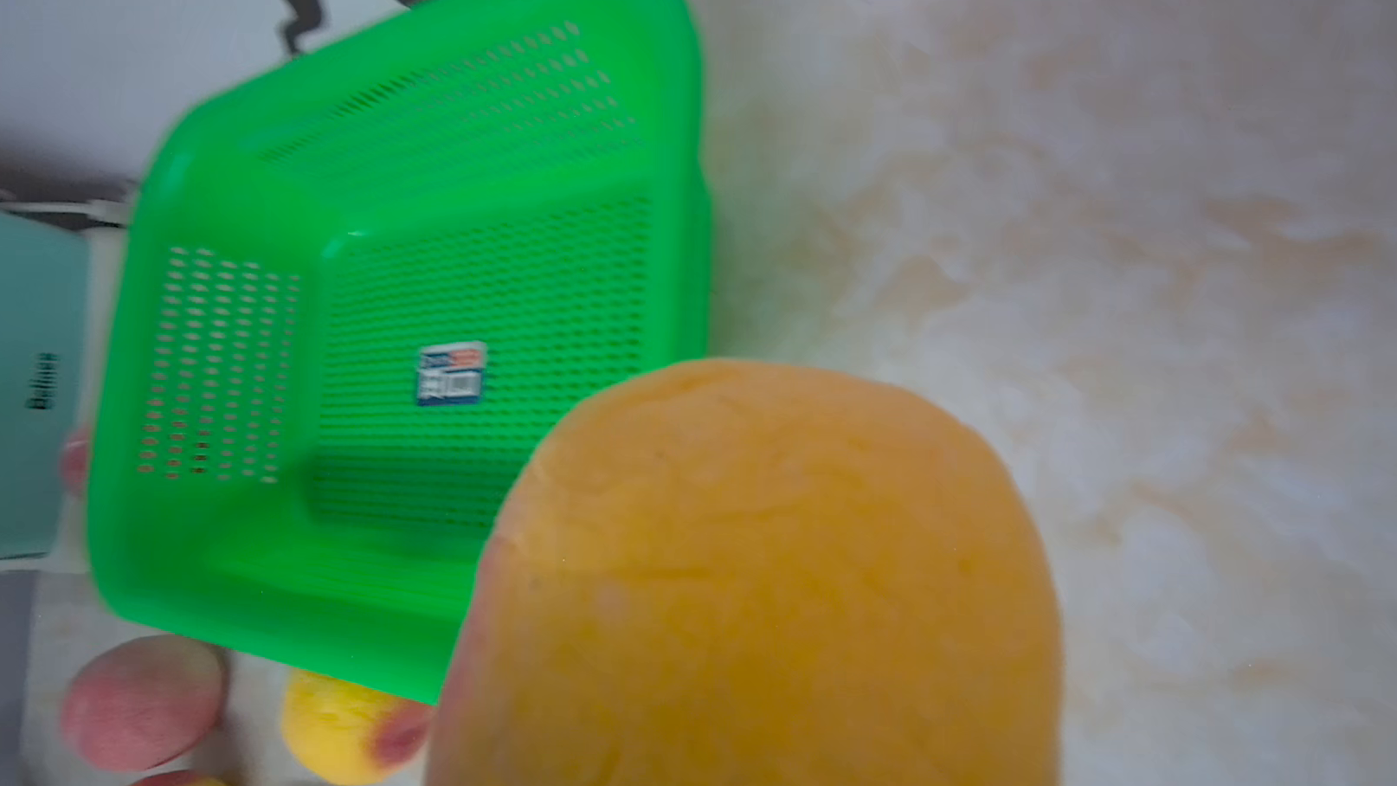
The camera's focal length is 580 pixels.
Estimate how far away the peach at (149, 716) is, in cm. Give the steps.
Real span ≈ 7.6 cm
Opposite edges: (118, 646), (169, 759)
Span in pixels = √((169 − 118)² + (759 − 646)²) = 124 px
Depth = focal length × real span / span in pixels = 580 × 7.6 / 124 = 35.5 cm
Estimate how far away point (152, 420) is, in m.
0.347
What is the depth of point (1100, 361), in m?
0.214
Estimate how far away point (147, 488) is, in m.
0.342
